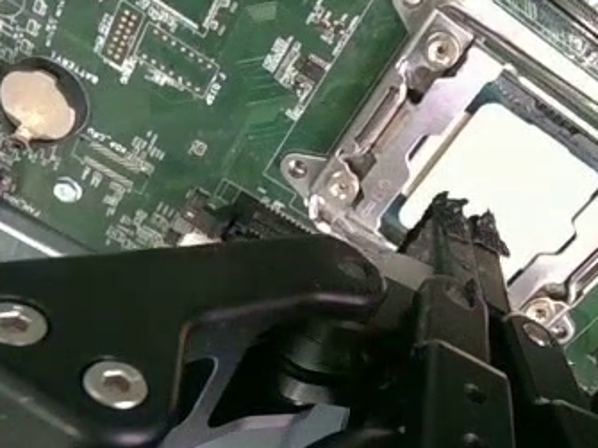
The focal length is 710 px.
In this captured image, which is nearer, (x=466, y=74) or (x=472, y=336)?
(x=472, y=336)

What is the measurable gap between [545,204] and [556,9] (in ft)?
0.159

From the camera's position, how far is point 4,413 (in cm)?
6.9

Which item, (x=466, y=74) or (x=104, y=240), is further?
(x=104, y=240)

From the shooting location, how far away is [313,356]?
10.7 cm

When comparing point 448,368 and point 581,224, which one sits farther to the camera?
point 581,224

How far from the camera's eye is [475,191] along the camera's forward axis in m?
0.183

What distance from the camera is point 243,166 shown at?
0.204 metres

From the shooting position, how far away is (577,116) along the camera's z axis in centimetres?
17.2

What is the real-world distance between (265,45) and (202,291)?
107 millimetres

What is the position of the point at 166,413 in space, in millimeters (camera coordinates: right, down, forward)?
(-13, 19, 72)

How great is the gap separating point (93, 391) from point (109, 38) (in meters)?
0.140

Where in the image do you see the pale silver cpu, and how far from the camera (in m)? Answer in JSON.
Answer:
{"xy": [522, 165], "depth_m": 0.177}

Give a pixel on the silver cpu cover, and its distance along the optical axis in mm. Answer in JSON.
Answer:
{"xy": [413, 61], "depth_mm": 173}

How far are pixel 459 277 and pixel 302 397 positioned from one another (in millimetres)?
41

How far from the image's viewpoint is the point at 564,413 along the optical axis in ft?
0.304

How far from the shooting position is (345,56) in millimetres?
182

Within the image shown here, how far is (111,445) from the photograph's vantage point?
0.221 ft

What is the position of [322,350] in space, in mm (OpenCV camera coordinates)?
(4, 19, 107)
